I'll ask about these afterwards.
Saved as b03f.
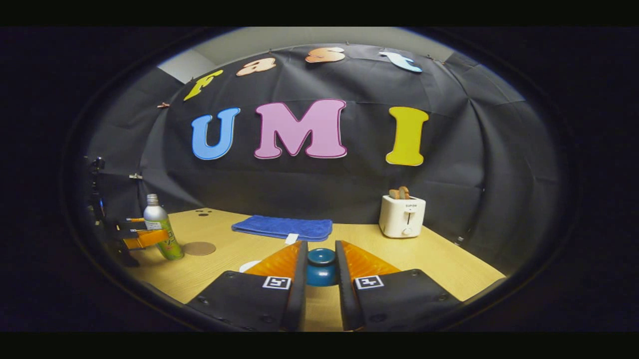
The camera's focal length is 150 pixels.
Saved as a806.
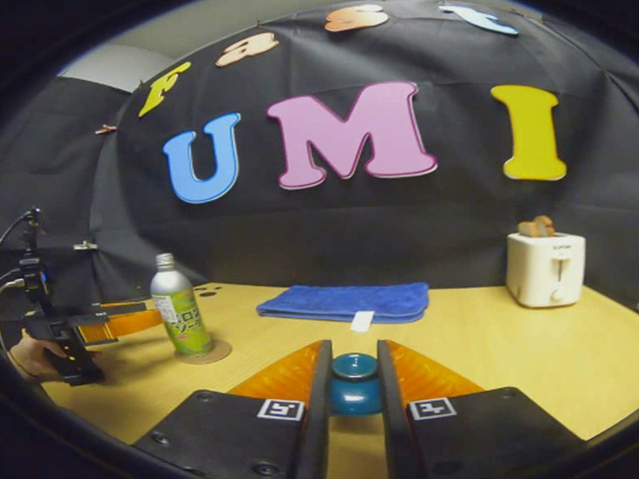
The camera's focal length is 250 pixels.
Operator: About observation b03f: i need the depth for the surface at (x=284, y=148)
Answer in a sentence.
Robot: Its depth is about 21.6 inches.
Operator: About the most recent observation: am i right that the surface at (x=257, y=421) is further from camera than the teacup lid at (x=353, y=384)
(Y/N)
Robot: N
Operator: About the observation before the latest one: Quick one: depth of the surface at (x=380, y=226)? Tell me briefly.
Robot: About 21.3 inches from the camera.
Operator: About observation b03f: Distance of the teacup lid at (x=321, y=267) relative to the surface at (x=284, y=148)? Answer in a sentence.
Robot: They're about 20.7 inches apart.
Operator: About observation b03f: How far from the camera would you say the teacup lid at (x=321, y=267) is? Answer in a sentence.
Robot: It's about 4.4 inches away.
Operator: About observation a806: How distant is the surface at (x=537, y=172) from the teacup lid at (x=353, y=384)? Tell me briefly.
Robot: Around 22.4 inches, point to point.
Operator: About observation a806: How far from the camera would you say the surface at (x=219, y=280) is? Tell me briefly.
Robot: Estimated at 31.8 inches.
